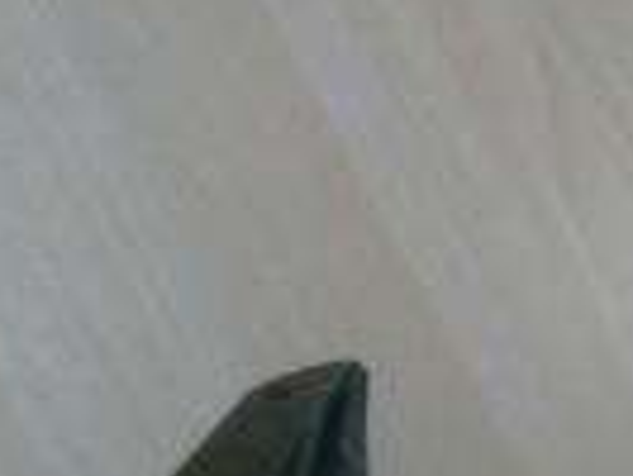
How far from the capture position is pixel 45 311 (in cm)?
18.9

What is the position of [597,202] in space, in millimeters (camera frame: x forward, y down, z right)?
(256, -10, 70)

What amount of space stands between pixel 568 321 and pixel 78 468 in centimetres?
11.2

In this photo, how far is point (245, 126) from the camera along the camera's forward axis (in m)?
0.22

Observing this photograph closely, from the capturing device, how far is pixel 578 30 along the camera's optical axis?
283 mm

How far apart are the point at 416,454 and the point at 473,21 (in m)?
0.12

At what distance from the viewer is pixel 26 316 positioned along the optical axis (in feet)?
0.62

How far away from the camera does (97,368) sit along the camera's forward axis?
0.616ft

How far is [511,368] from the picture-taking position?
0.22 metres

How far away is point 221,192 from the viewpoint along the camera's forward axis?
0.701 feet

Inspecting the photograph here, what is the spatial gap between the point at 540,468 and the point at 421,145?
0.08 metres

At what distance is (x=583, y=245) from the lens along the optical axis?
24.7 centimetres

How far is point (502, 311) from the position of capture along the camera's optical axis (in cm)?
22.8

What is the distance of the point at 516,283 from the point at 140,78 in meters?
0.09

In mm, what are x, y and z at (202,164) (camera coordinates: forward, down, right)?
(215, -14, -21)

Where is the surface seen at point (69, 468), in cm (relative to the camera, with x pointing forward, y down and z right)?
(17.8, 3.8, -3.9)

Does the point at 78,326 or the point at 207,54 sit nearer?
the point at 78,326

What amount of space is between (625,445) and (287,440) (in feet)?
0.53

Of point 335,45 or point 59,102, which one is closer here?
point 59,102

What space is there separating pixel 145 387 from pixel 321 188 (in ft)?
0.19
